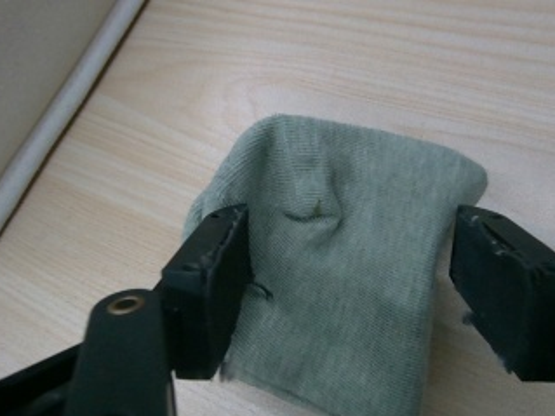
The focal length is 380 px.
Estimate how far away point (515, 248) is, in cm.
7.5
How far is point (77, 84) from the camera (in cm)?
18.5
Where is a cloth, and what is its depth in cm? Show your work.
Pixel: (352, 192)
Edge pixels: (279, 396), (358, 127)
Apparent size = √((358 − 279)² + (396 − 127)²) = 280 px
Physical size ≈ 7.7 cm
Depth = focal length × physical size / apparent size = 380 × 7.7 / 280 = 10.4 cm
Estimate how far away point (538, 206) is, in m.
0.130
